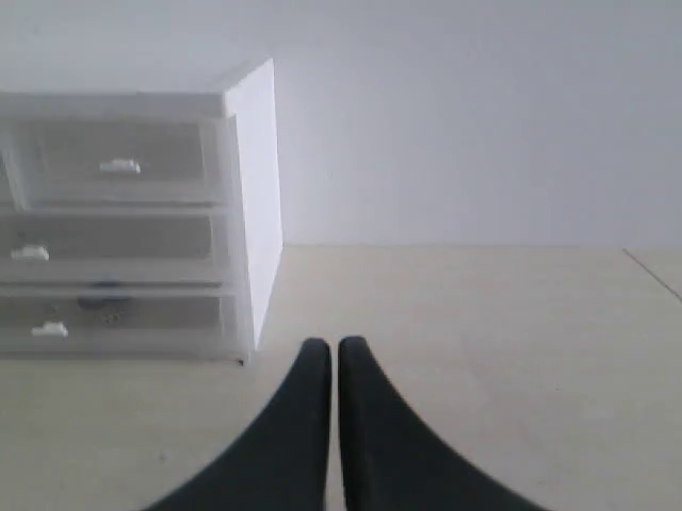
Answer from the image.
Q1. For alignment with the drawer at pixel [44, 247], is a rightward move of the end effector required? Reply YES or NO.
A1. NO

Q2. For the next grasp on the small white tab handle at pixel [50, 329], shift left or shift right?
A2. left

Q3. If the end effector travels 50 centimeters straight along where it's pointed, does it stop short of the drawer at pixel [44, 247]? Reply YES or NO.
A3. NO

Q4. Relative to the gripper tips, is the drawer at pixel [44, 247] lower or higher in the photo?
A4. higher

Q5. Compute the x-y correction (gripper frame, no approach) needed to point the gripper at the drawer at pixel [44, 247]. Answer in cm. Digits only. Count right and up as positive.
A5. [-24.6, -9.6]

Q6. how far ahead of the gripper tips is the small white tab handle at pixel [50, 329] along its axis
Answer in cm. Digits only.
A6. 31.2

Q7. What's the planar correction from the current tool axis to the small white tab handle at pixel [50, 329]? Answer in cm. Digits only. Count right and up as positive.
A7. [-25.1, -17.1]

